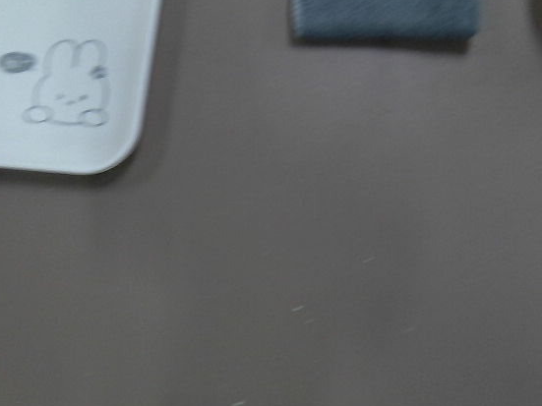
The distance from the camera to the surface at (191,323) comes out to 29.7 cm.
Measured from the camera, the surface at (124,403) is 29.4 cm away.
The scene depth at the surface at (28,274) is 31.5 cm.
